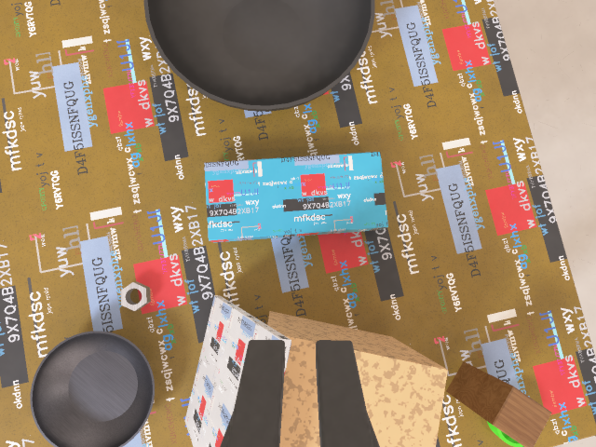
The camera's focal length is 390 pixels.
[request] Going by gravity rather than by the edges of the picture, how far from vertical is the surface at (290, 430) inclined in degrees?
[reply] 90 degrees
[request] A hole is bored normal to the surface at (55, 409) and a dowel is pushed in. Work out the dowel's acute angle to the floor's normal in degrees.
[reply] 40 degrees
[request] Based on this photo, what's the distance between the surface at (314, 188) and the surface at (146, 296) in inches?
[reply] 6.1 inches
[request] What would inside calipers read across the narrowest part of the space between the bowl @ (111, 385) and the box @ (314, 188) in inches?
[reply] 3.6 inches
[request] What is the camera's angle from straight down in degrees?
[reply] 7 degrees
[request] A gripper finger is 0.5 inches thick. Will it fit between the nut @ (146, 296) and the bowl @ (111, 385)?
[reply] yes
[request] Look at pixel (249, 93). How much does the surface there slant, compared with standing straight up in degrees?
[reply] 54 degrees
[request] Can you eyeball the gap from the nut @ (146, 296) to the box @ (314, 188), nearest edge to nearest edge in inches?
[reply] 2.4 inches
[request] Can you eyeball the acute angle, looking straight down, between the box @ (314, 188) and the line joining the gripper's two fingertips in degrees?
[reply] 5 degrees
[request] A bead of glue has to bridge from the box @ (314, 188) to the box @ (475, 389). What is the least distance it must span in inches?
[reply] 5.0 inches
